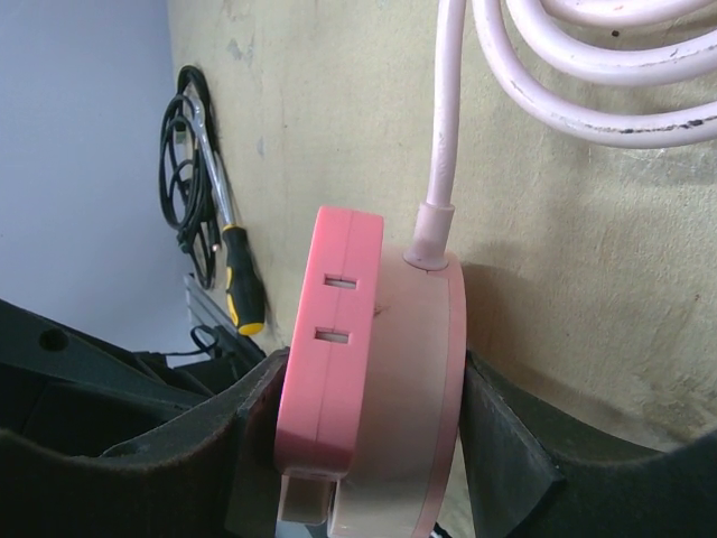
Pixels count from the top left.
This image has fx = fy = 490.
What's the length of the vector from the socket at 407,382 to the bright pink plug at 329,337? Reply in plain English. -> Best guess: 23 millimeters.
Distance of the bright pink plug at 329,337 from the lens? Reply in plain English. -> Close to 103 millimeters.
Along the viewing direction, how far away is the spot at 229,201? Reply in plain English. -> Close to 465 millimeters.
Camera-to-socket at 407,382 range? Reply in plain English. -> Roughly 113 millimeters from the viewpoint.
The spot at 309,369 nearer to the lens than the spot at 579,277? Return a boolean. -> True
what is distance between the spot at 309,369 and the spot at 111,26
Reply in plain English. -> That's roughly 688 millimeters.
